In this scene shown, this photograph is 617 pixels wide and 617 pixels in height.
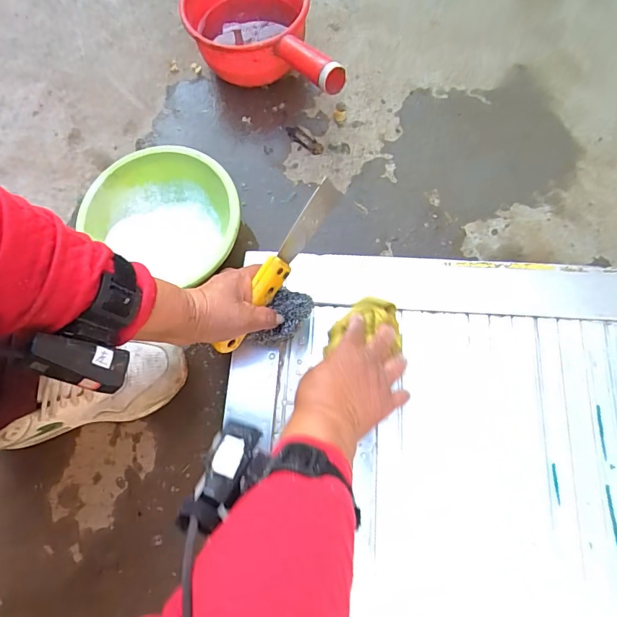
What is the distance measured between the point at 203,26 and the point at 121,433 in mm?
608

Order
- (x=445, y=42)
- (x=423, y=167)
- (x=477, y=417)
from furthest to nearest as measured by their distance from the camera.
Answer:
1. (x=445, y=42)
2. (x=423, y=167)
3. (x=477, y=417)

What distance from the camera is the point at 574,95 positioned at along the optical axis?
2.001 ft

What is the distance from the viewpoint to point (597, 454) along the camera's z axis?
0.44 meters

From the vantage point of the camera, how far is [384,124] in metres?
0.60

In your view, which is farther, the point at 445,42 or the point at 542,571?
the point at 445,42

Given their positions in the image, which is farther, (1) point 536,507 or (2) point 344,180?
(2) point 344,180

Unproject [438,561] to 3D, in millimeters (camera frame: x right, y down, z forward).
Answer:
(131, 256, 419)

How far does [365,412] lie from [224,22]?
0.62 meters

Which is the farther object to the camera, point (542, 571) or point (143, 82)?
point (143, 82)

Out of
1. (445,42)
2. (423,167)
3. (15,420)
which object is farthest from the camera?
(445,42)

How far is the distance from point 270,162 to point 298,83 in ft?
0.47

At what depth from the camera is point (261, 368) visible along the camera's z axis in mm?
484

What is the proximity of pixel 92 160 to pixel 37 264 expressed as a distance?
1.295 feet

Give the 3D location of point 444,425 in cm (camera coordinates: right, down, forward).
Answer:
(15.0, 12.8, 45.5)

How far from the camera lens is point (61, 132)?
0.62 m

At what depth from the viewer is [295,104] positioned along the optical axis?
2.048 ft

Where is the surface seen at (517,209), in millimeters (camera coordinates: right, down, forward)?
(281, -133, 555)

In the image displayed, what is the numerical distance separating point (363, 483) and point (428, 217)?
1.125ft

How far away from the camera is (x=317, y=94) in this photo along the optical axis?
62.8 centimetres

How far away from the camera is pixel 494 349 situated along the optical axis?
0.47 meters

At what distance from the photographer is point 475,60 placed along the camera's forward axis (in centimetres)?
63.0

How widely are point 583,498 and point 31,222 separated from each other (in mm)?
549
